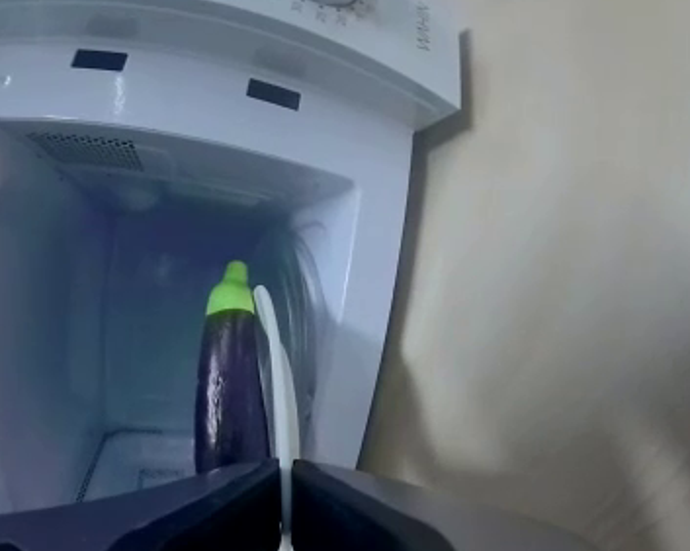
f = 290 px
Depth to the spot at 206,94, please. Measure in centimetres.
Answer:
11.2
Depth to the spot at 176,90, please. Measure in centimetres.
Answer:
10.5
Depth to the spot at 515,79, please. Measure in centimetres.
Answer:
14.4
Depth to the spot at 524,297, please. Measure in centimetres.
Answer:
13.0
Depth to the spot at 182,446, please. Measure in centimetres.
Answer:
29.9
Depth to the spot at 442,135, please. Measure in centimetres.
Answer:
18.5
